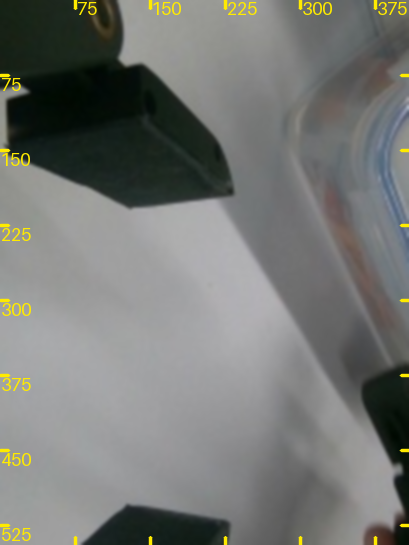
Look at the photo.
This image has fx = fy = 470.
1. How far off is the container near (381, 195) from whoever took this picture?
15.8 centimetres
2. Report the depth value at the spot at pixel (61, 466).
17.1 centimetres
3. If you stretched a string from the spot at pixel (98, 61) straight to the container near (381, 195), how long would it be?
11.3 centimetres
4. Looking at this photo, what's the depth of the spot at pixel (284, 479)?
24.8 centimetres
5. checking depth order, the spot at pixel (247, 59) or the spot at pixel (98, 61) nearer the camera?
the spot at pixel (98, 61)
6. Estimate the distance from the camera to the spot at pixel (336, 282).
23.8 centimetres
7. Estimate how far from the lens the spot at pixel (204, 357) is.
20.1 centimetres
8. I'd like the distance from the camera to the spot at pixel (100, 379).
17.4 centimetres
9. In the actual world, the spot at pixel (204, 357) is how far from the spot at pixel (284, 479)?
10.0 centimetres
